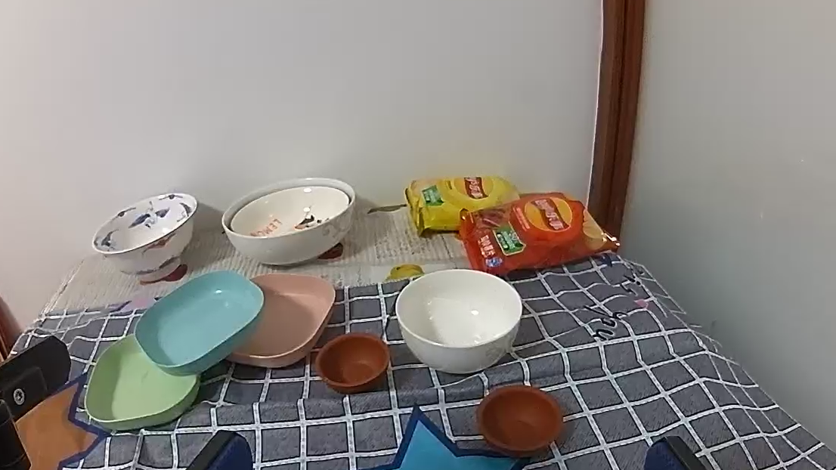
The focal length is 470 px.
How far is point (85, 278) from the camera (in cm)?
61.1
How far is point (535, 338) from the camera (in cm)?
49.4
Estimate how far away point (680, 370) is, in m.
0.438
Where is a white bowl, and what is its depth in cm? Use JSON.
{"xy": [457, 319], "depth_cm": 49.3}
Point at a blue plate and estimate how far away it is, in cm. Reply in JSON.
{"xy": [205, 316], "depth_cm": 47.3}
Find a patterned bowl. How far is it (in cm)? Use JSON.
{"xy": [146, 258], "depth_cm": 54.7}
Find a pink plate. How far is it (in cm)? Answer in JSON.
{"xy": [297, 305], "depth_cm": 53.4}
